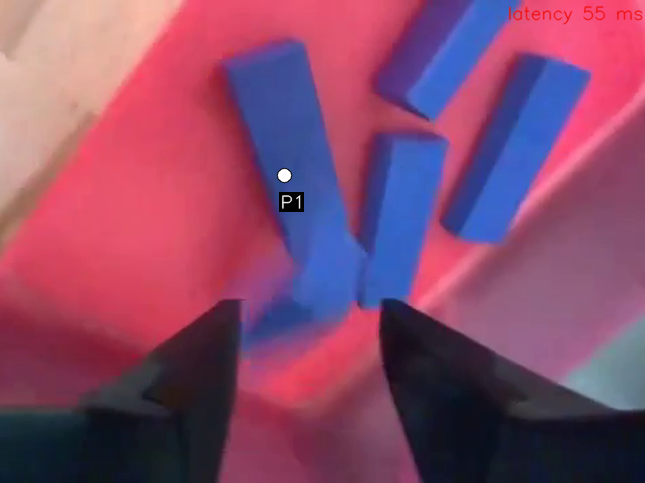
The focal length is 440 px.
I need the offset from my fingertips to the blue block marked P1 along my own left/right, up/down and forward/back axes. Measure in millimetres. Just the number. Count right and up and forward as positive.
-7, 27, 51
